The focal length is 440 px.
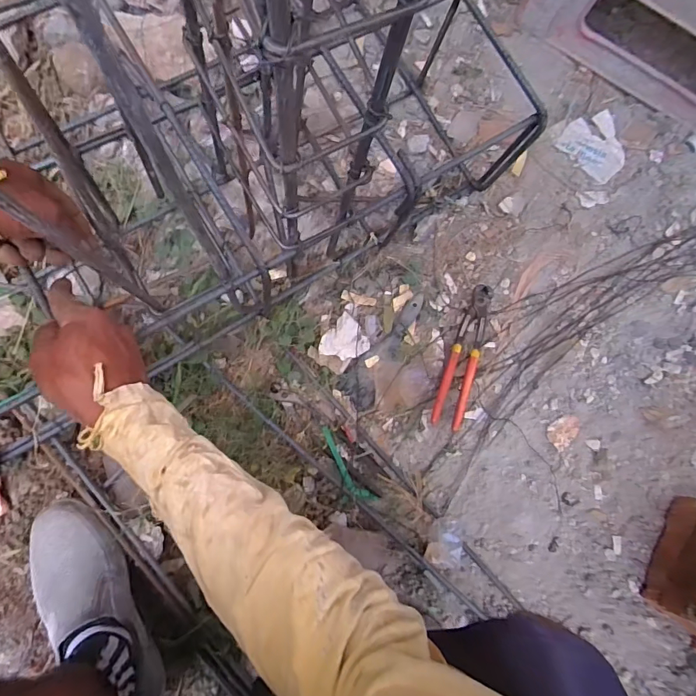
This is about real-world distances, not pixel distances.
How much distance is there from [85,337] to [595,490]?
2.248 feet

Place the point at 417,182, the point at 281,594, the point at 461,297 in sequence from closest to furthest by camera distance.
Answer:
1. the point at 281,594
2. the point at 417,182
3. the point at 461,297

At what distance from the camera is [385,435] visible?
0.653 m

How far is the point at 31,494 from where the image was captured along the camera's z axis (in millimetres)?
574

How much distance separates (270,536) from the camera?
299 mm

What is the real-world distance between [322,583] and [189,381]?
0.388 metres

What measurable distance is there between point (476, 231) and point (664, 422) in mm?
415

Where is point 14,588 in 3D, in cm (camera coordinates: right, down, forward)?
(-41.2, 29.7, 54.8)

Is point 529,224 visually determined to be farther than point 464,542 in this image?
Yes

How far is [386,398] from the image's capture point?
2.125 feet

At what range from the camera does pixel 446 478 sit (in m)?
0.644

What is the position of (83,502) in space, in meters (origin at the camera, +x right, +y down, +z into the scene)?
(-0.334, 0.194, 0.559)

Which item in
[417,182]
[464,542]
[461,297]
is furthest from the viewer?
[461,297]

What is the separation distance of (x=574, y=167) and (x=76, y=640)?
3.061ft

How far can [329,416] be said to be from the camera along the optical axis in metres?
0.644

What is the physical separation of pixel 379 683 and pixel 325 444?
15.54 inches

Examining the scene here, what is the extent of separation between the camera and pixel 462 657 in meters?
0.305

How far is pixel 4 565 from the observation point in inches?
21.66

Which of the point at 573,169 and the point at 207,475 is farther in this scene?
the point at 573,169

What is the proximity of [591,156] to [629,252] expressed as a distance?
0.559 feet

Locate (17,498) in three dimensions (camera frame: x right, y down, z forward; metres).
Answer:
(-0.424, 0.193, 0.569)

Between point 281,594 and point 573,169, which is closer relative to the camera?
point 281,594

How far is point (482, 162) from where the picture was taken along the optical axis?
0.707 meters
